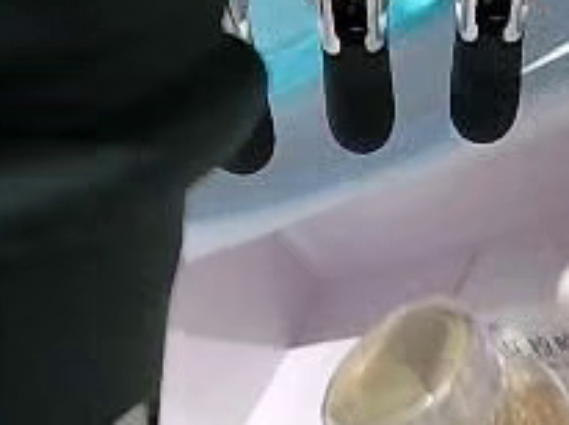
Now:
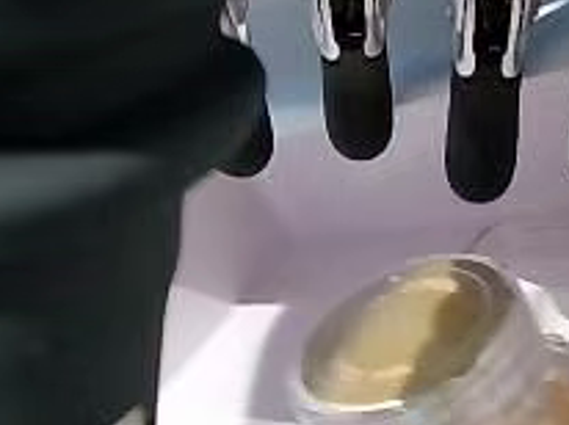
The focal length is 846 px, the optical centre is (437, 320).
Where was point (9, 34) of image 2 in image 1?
on the gripper
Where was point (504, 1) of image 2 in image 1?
moved
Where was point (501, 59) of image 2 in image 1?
moved
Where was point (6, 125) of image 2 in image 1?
on the gripper
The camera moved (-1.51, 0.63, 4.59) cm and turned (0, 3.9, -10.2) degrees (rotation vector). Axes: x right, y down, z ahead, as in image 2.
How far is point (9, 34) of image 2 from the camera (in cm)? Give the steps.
Match in image 1: it moves with the camera, so can't triangulate
Estimated depth ≈ 4.5 cm
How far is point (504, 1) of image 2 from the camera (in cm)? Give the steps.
Match in image 1: it moved, so can't triangulate
Estimated depth ≈ 12.7 cm
